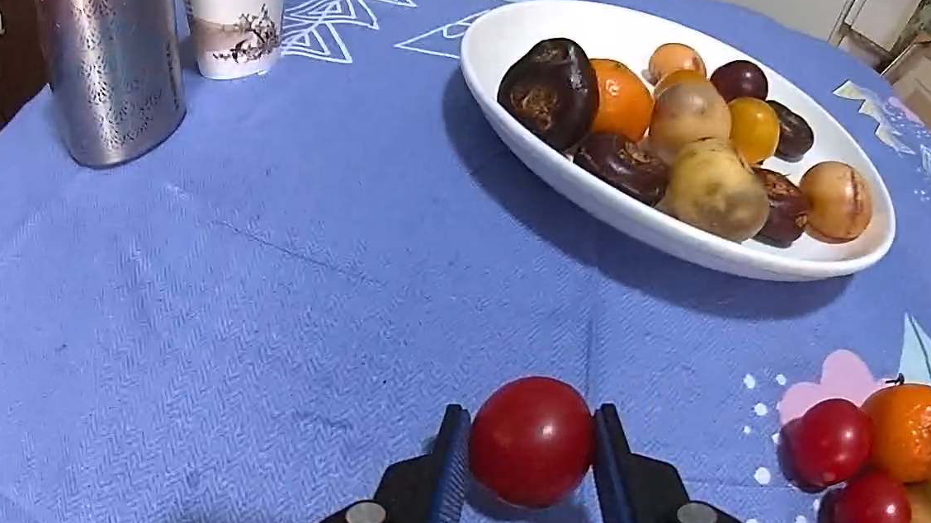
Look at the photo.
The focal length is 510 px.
### Suppose a half-photo thumbnail must include the part of the white plate at [621, 33]. Which half, right or left, should it show?
right

### If someone blew on the white plate at [621, 33] from the side facing away from the middle of the photo, which way would it drift in the image, right or left?
left

